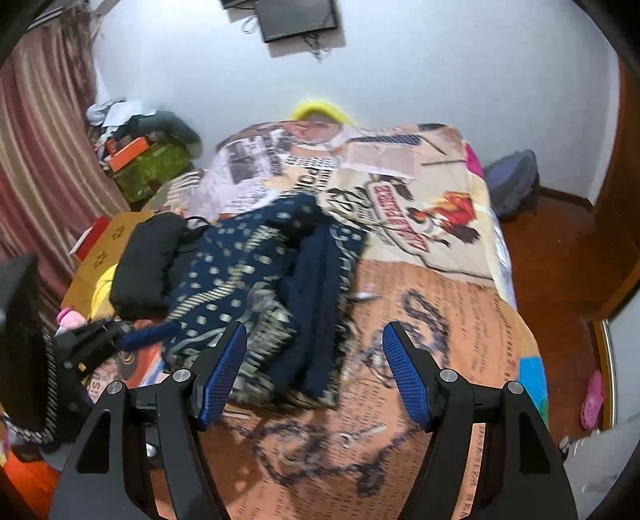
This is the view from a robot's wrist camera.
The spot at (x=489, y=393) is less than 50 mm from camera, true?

Nope.

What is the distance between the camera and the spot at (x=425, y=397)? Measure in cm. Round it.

The spot at (x=425, y=397) sits about 6 cm away.

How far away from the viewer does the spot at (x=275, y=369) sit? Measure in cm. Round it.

It's about 18 cm away.

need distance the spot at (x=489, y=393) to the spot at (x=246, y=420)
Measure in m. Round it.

Looks like 0.21 m.

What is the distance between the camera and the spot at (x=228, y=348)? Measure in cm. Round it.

Around 9 cm.

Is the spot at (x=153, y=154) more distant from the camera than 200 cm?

Nope.

